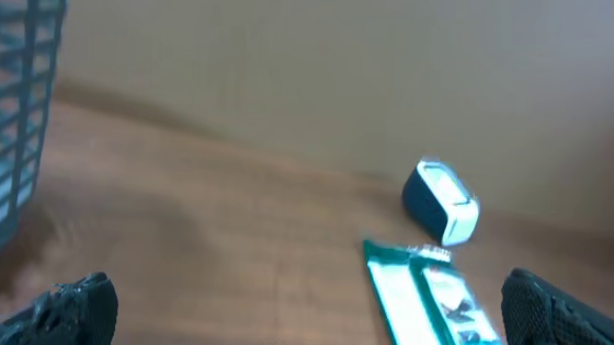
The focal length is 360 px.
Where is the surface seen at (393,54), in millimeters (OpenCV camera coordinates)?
(142, -195, 576)

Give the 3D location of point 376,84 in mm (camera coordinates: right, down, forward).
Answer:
(119, -149, 599)

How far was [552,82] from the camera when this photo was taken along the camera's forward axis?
62.4 centimetres

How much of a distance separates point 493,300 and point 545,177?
402 mm

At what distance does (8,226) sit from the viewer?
0.289m

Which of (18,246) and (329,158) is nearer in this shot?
(18,246)

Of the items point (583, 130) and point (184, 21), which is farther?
point (583, 130)

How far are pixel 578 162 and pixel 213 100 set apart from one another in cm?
73.8

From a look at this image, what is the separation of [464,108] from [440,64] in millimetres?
102

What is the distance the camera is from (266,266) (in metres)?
0.389

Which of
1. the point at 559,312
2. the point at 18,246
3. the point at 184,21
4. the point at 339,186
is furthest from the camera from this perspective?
the point at 339,186

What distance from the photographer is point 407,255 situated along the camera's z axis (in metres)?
0.470

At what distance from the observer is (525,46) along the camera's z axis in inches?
23.12

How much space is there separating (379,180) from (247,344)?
46.1 centimetres

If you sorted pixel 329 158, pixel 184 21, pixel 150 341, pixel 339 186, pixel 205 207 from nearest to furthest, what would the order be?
pixel 150 341 < pixel 205 207 < pixel 184 21 < pixel 339 186 < pixel 329 158

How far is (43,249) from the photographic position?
0.319 metres

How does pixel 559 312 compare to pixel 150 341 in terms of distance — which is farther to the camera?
pixel 150 341

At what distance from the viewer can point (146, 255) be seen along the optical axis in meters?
0.349

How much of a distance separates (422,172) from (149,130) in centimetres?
44.7

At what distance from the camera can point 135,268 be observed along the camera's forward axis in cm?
33.2

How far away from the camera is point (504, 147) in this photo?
2.245 feet

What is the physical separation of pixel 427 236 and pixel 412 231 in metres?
0.024

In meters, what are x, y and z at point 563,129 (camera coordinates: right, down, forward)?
(0.503, -0.084, 0.675)
